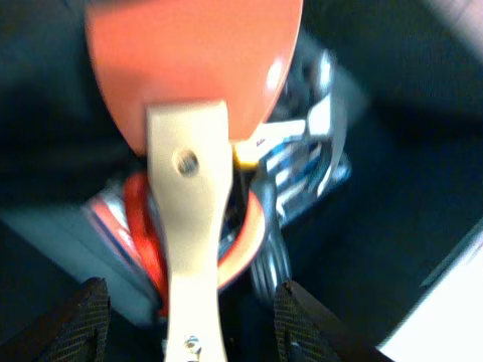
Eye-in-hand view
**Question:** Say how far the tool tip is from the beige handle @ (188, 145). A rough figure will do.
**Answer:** The gap is 6 centimeters.

